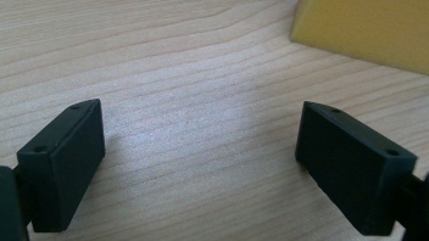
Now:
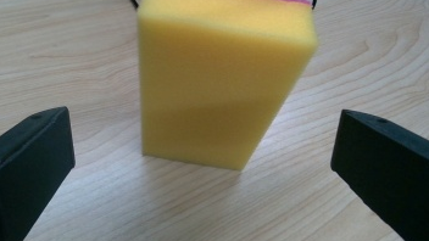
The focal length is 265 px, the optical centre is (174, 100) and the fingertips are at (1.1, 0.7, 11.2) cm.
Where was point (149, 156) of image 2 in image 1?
[300, 44]
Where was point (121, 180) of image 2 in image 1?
[264, 67]
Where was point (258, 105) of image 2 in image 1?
out of view
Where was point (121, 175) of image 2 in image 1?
[264, 61]
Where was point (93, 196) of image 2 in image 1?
[230, 80]
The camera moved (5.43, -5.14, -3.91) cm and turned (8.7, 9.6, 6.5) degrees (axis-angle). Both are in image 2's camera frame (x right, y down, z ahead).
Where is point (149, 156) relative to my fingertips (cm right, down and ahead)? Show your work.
In image 1: (300, 44)
Lens distortion: small
Without the rotation = (300, 44) rotated by (-8.7, -9.6, -6.5) degrees = (243, 77)
Parallax in x = 243 - 149 = 94 px
Pixels from centre = 243 - 174 = 69 px
Depth = (focal length * move right - pixels from centre * move ahead) / parallax = (265 * 5.43 - 69 * (-3.91)) / 94 = (1438.95 - (-269.79)) / 94 = 1708.74 / 94 = 18.2 cm
Right of the camera = (x - centre x) * depth / focal length = (149 - 174) * 18.2 / 265 = -1.7 cm
Down from the camera = (y - centre y) * depth / focal length = (156 - 100) * 18.2 / 265 = 3.8 cm
Offset = (right, down, depth) - fingertips = (-1.7, 3.8, 18.2) - (1.1, 0.7, 11.2) = (-2.8, 3.1, 7.0) cm
Is that point where the fingertips would close? no
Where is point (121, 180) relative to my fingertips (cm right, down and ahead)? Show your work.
In image 1: (264, 67)
Lens distortion: small
Without the rotation = (264, 67) rotated by (-8.7, -9.6, -6.5) degrees = (214, 101)
Parallax in x = 214 - 121 = 93 px
Pixels from centre = 214 - 174 = 40 px
Depth = (focal length * move right - pixels from centre * move ahead) / parallax = (265 * 5.43 - 40 * (-3.91)) / 93 = (1438.95 - (-156.4)) / 93 = 1595.35 / 93 = 17.2 cm
Right of the camera = (x - centre x) * depth / focal length = (121 - 174) * 17.2 / 265 = -3.4 cm
Down from the camera = (y - centre y) * depth / focal length = (180 - 100) * 17.2 / 265 = 5.2 cm
Offset = (right, down, depth) - fingertips = (-3.4, 5.2, 17.2) - (1.1, 0.7, 11.2) = (-4.5, 4.5, 6.0) cm
Is that point where the fingertips would close? no
